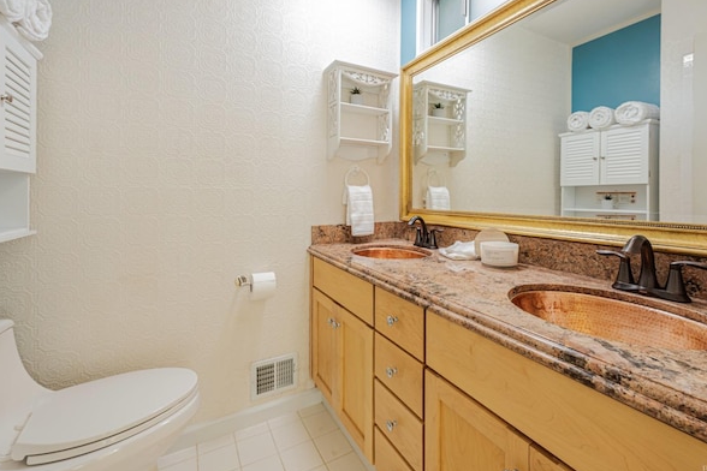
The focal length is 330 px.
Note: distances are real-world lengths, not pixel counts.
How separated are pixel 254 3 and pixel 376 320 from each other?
1563 mm

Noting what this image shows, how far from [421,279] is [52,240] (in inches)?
54.8

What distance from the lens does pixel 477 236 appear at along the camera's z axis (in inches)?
52.9

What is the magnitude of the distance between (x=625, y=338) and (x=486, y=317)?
43cm

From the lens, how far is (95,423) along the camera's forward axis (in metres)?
1.00

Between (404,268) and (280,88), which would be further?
(280,88)

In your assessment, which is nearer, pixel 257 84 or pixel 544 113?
pixel 544 113

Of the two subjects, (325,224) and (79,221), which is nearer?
(79,221)

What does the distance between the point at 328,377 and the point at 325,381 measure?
0.07m

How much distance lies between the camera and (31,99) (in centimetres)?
114

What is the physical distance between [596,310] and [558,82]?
0.77 m

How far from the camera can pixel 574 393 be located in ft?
1.77

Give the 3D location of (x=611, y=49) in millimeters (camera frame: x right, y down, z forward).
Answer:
(774, -557, 963)

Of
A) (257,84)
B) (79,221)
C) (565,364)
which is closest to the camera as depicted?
(565,364)

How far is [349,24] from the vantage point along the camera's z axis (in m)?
1.79

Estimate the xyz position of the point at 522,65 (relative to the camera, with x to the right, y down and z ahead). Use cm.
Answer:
(65, -65, 124)

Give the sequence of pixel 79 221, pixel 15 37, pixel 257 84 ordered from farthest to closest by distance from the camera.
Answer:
pixel 257 84 > pixel 79 221 > pixel 15 37

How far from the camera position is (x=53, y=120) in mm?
1251

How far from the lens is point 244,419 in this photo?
1640 millimetres

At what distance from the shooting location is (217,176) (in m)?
1.53

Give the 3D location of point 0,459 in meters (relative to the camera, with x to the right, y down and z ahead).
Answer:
(-0.92, 0.59, 0.88)

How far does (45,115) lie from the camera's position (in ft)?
4.06

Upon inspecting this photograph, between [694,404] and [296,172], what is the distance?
1.57 metres
